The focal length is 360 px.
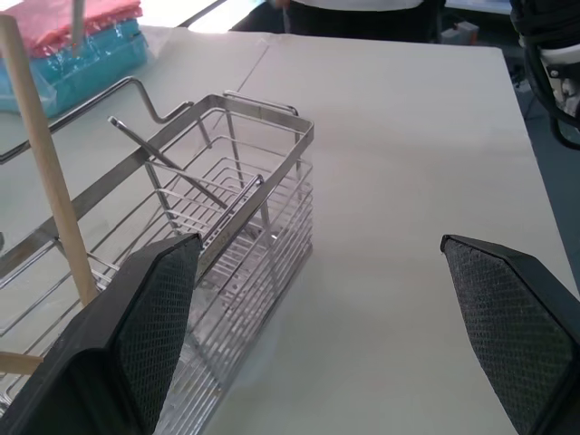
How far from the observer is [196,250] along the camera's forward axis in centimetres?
9.9

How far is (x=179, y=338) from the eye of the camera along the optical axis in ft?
0.28

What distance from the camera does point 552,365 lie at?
2.36 inches

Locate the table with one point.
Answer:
[417,136]

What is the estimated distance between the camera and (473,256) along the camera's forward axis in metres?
0.09

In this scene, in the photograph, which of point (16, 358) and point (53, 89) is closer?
point (16, 358)

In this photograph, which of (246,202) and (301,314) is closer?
(246,202)

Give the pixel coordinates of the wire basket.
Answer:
(237, 194)

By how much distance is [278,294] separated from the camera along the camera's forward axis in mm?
292

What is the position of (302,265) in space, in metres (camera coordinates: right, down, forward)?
(0.010, 0.041, 0.315)

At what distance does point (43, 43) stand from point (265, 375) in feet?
1.65

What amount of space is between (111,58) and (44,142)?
44.8cm

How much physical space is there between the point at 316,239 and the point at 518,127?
1.016 ft

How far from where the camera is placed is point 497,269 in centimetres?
7.6

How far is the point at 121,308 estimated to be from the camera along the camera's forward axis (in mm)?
62

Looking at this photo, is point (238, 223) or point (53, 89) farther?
point (53, 89)

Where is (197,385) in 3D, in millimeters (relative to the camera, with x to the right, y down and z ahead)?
(-60, 108, 229)

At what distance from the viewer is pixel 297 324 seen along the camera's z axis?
0.912ft

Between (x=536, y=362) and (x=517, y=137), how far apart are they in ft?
1.46
